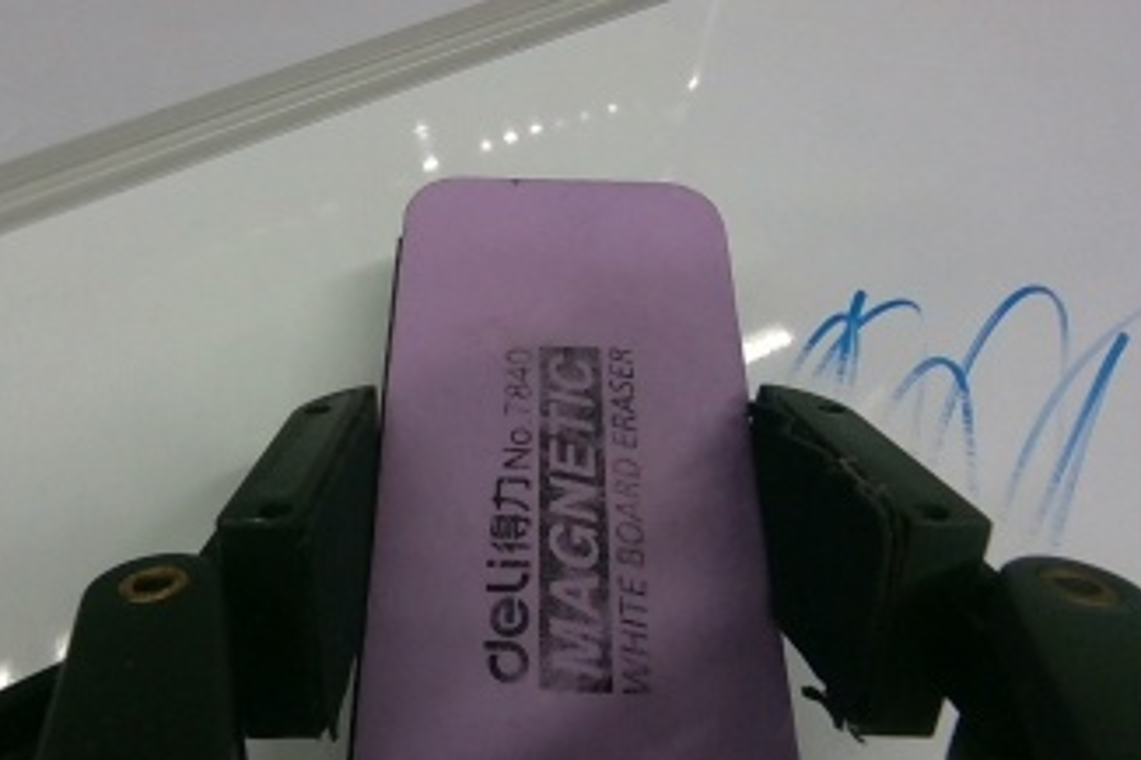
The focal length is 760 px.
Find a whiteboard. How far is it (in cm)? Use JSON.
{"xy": [960, 162], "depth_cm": 15.8}
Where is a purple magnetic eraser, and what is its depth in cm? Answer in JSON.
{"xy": [572, 712], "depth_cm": 7.6}
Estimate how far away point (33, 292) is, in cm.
14.3
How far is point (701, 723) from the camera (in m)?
0.075
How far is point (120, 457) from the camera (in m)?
0.129
